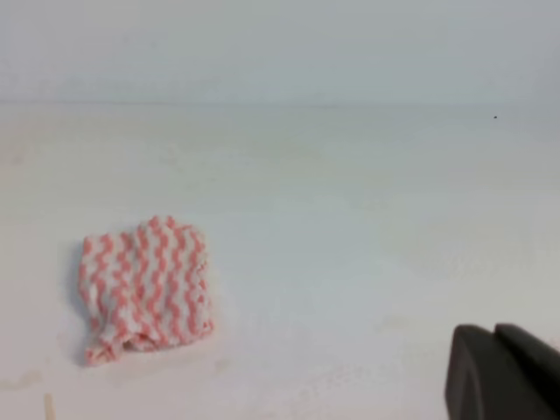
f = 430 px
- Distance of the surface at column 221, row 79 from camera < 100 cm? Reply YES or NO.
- YES.
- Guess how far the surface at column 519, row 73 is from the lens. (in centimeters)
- 71.8 cm, roughly.
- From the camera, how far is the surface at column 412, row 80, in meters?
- The camera is 0.706 m from the surface at column 412, row 80.
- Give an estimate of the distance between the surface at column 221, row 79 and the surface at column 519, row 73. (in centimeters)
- Roughly 48.7 cm in a straight line.
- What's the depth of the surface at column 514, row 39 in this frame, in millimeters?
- 684 mm from the camera.
